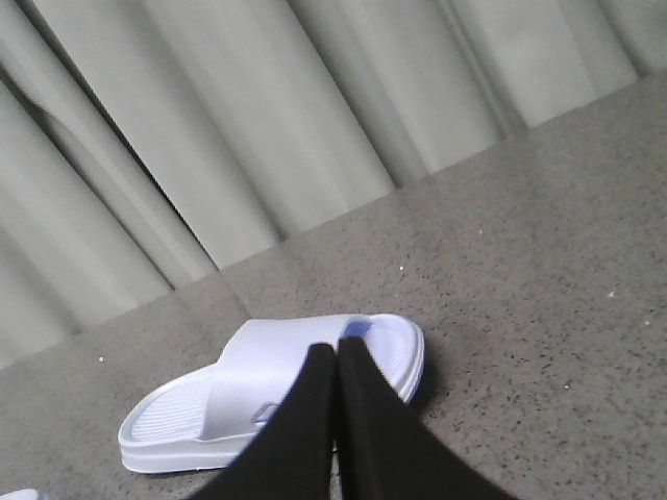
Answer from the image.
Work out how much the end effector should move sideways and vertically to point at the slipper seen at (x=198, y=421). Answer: 8.9 centimeters left and 15.7 centimeters down
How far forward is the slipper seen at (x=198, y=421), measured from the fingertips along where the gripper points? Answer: 17.4 centimeters
